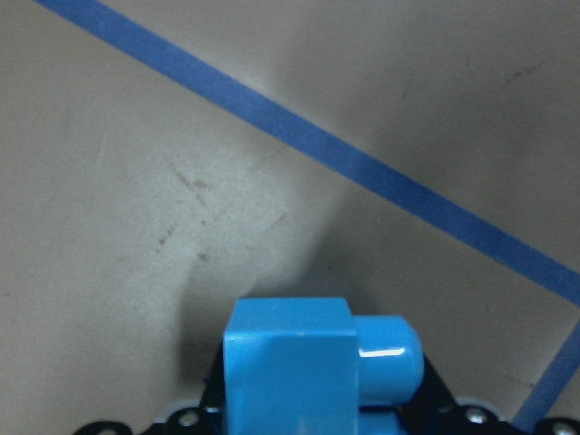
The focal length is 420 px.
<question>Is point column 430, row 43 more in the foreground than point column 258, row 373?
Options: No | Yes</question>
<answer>No</answer>
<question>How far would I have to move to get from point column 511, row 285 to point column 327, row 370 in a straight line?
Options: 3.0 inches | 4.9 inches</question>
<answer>3.0 inches</answer>
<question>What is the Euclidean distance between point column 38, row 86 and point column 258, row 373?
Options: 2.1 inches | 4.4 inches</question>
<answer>4.4 inches</answer>
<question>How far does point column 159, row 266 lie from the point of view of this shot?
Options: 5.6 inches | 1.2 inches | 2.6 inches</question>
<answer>5.6 inches</answer>
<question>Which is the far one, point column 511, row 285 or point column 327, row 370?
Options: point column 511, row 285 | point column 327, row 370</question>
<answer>point column 511, row 285</answer>
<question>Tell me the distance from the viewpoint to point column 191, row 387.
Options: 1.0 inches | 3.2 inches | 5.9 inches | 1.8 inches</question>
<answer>5.9 inches</answer>
